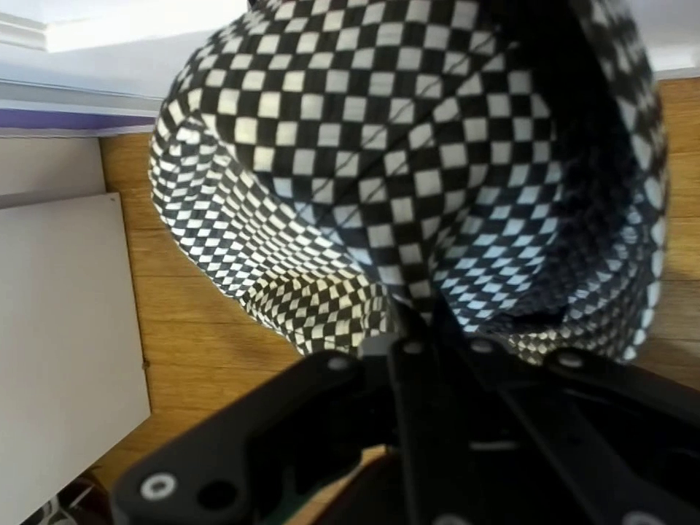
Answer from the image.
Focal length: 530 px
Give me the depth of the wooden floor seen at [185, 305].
approximately 153.2 cm

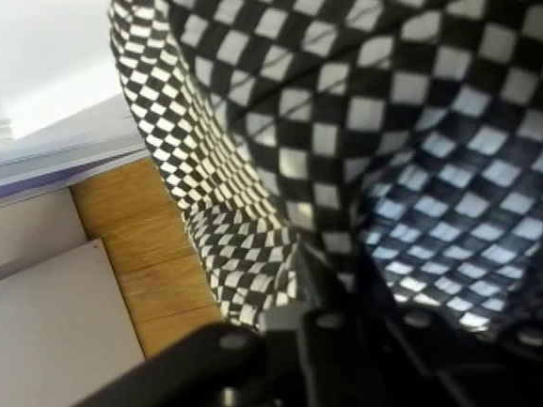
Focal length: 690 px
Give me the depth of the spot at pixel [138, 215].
approximately 170.3 cm

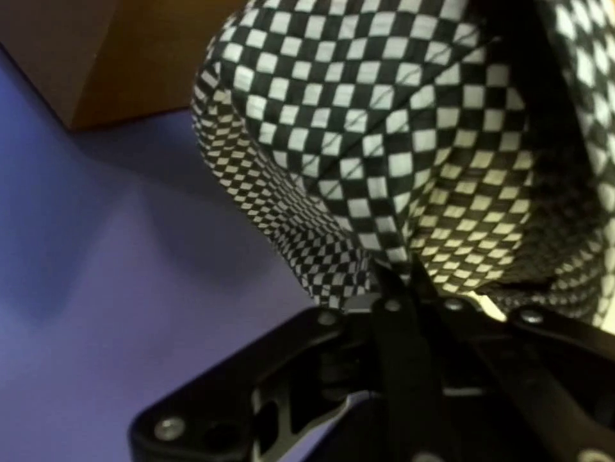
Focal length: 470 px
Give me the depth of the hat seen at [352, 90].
approximately 13.5 cm

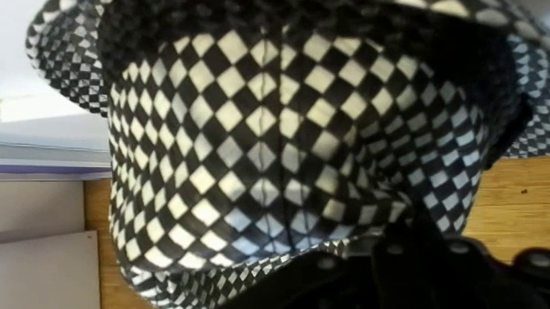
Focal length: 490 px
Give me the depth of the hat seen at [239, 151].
approximately 13.5 cm

